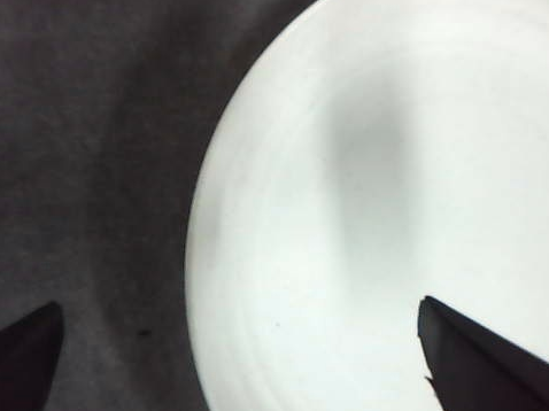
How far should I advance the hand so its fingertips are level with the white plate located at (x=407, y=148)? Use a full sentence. The white plate located at (x=407, y=148) lies ahead of the gripper tips, along the gripper axis, by 0.07 metres.
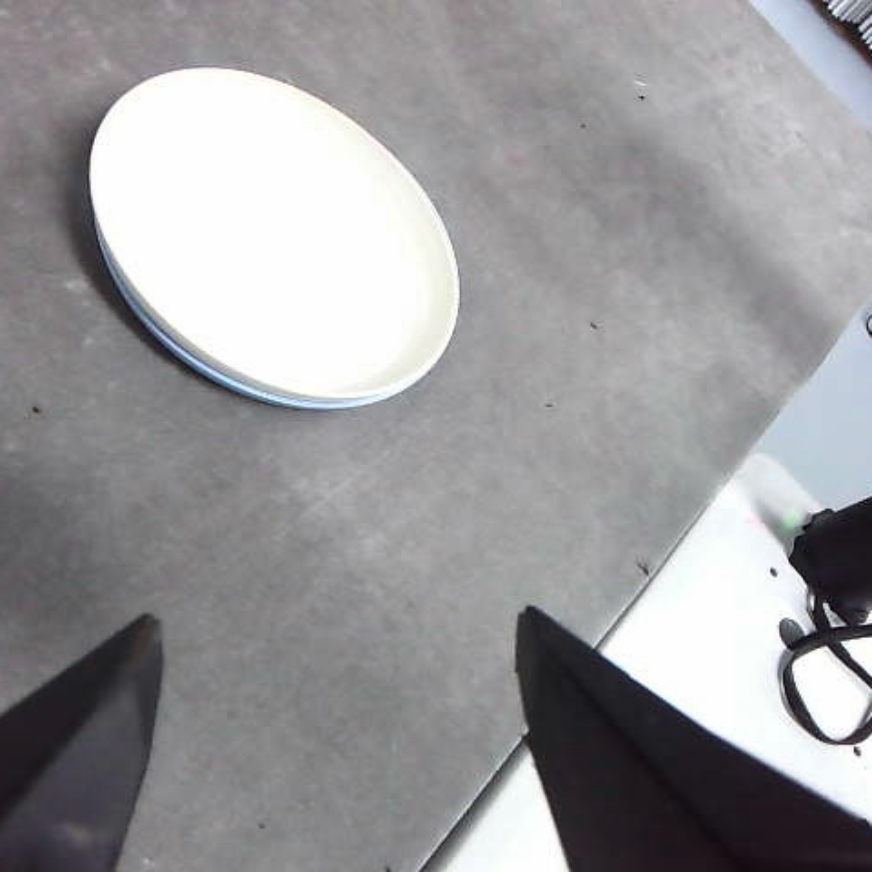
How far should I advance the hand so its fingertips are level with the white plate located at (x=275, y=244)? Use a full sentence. The white plate located at (x=275, y=244) lies ahead of the gripper tips, along the gripper axis, by 0.36 metres.
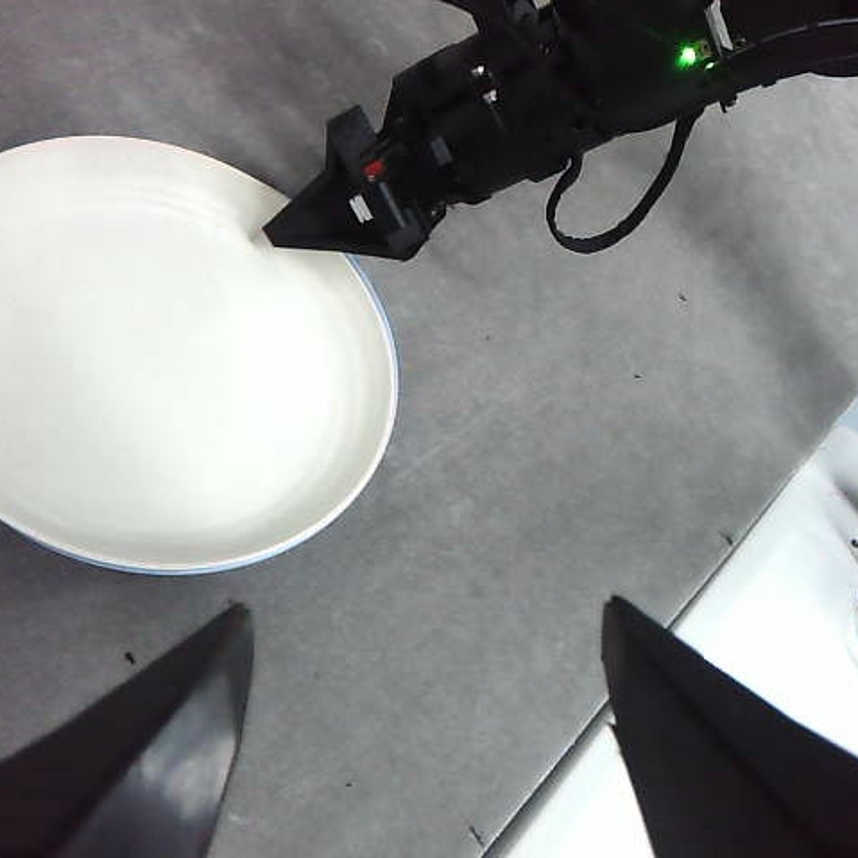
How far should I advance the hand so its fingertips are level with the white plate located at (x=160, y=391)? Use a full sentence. The white plate located at (x=160, y=391) lies ahead of the gripper tips, along the gripper axis, by 0.23 metres.
